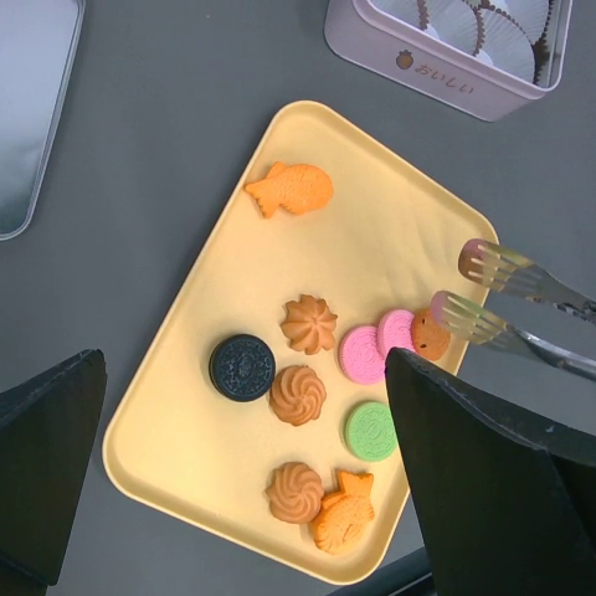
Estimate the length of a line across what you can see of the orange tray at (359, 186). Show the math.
Real span ≈ 30.7 cm
Edges: (223, 537), (409, 163)
Apparent span = √((409 − 223)² + (537 − 163)²) = 418 px
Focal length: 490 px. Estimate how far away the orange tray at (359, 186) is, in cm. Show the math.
Depth = focal length × real span / apparent span = 490 × 30.7 / 418 = 36.0 cm
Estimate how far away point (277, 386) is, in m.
0.339
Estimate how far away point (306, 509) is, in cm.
33.2
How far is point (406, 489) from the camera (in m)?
0.360
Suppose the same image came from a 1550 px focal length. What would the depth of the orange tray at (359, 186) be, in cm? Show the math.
Depth = focal length × real span / apparent span = 1550 × 30.7 / 418 = 113.8 cm
